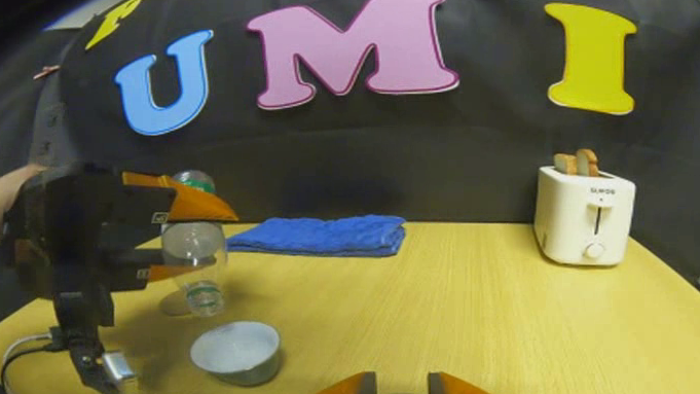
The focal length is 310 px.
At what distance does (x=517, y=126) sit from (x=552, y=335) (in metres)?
0.41

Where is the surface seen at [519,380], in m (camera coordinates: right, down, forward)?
(0.133, 0.158, 0.177)

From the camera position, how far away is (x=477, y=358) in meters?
0.22

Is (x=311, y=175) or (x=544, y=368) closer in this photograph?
(x=544, y=368)

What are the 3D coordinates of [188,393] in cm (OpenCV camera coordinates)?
(-16.6, 18.8, 20.3)

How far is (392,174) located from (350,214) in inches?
5.39

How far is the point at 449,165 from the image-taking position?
0.55m

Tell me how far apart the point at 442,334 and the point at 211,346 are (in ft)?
0.75

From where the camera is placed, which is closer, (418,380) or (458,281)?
(418,380)

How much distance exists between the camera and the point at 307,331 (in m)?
0.30

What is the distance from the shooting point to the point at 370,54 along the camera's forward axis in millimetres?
488

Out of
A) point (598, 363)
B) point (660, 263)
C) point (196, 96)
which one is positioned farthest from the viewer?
point (196, 96)

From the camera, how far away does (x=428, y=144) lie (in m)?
0.55

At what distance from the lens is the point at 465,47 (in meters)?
0.44

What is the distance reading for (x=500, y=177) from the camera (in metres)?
0.53

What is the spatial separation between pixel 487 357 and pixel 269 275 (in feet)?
1.14

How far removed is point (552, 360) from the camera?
0.19 meters

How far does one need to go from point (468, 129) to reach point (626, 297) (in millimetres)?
400

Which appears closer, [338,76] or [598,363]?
[598,363]

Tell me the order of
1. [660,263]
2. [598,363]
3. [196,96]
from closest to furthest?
[598,363] → [660,263] → [196,96]

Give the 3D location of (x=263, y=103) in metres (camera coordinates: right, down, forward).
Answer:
(-0.179, -0.227, 0.584)

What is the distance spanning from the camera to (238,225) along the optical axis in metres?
0.77

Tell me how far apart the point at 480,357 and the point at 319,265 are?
0.998 feet
